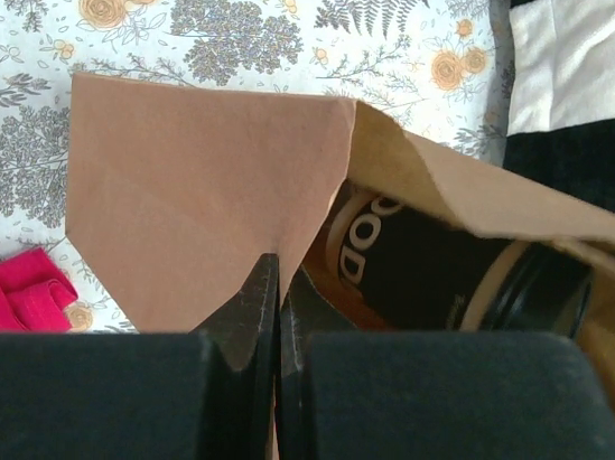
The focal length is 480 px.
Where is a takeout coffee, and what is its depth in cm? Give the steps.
Location: (439, 280)
Edges: (326, 242), (581, 321)
Size in pixels = sqrt((581 - 326)^2 + (321 - 242)^2) = 267 px
Real size: about 12.8 cm
Depth = focal length * real size / size in pixels = 480 * 12.8 / 267 = 23.0 cm
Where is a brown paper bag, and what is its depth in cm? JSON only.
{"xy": [208, 169], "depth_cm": 16.6}
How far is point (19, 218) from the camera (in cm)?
41.8
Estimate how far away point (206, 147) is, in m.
0.17
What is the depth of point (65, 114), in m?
0.43
